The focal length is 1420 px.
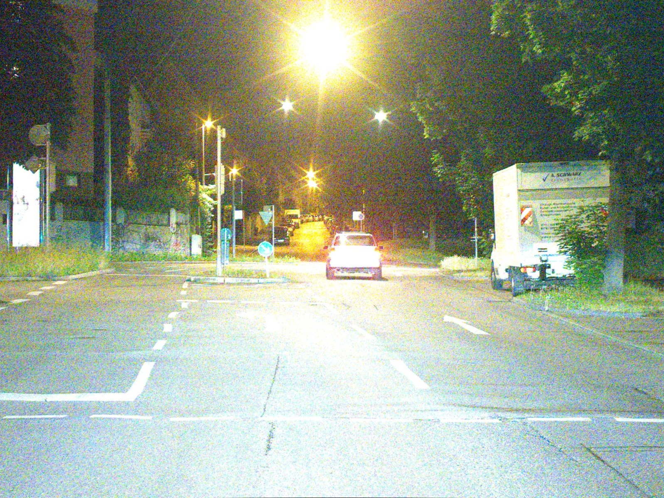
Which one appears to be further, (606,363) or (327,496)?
(606,363)

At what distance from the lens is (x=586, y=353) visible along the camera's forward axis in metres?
18.1

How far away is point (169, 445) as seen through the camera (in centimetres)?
1020

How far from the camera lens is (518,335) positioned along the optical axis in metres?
21.5

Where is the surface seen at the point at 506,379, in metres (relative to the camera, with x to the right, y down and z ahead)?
(1.84, 1.36, 14.95)

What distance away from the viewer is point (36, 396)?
42.3 ft

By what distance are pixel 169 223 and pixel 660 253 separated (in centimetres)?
3509

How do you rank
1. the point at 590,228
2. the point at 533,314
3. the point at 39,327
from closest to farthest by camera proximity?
the point at 39,327 → the point at 533,314 → the point at 590,228

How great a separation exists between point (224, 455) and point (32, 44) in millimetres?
43615

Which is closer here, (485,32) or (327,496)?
(327,496)

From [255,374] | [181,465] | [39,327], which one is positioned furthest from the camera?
[39,327]

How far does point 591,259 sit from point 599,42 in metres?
4.71

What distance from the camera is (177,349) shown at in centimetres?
1781

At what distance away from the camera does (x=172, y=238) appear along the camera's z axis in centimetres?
7211

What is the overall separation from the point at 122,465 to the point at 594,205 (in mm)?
23409

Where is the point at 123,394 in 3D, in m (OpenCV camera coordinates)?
(-1.91, 1.33, 13.04)

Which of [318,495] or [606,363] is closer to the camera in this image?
[318,495]

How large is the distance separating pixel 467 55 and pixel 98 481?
118 feet

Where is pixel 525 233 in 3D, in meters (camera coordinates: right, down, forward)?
(4.43, -0.35, 32.51)

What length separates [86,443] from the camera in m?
10.1

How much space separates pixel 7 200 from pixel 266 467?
186 feet

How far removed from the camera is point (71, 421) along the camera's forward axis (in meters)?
11.3

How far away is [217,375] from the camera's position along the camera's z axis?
15.0 metres
